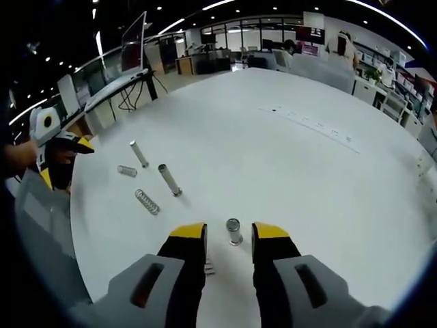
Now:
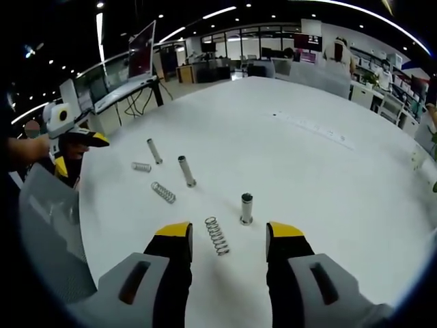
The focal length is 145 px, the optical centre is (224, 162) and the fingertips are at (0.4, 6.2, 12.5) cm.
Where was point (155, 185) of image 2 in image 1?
[139, 193]
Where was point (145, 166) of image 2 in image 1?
[131, 170]
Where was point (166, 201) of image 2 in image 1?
[150, 212]
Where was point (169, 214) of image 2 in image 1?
[153, 226]
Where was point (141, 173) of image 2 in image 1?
[127, 177]
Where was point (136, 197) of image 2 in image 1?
[122, 205]
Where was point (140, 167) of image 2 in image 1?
[126, 170]
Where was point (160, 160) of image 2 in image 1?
[146, 163]
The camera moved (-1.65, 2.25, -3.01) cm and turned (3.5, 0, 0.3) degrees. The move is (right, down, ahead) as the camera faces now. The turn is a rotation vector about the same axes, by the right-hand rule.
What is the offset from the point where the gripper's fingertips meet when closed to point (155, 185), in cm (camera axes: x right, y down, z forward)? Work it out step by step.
Same point in image 1: (139, 193)
Lens distortion: too large to triangulate
Depth ≈ 23.2 cm
Right of the camera ≈ -12.2 cm
Down from the camera ≈ 4.1 cm
From the fingertips = (right, down, depth) − fingertips = (-12.2, 4.1, 23.2) − (0.4, 6.2, 12.5) = (-12.6, -2.1, 10.7) cm
Between the fingers? no
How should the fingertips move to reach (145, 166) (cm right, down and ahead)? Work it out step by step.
Same point in image 1: (131, 170)
Lens distortion: too large to triangulate
Depth ≈ 27.0 cm
Right of the camera ≈ -16.4 cm
Down from the camera ≈ 0.9 cm
From the fingertips = (right, down, depth) − fingertips = (-16.4, 0.9, 27.0) − (0.4, 6.2, 12.5) = (-16.8, -5.3, 14.5) cm
Between the fingers? no
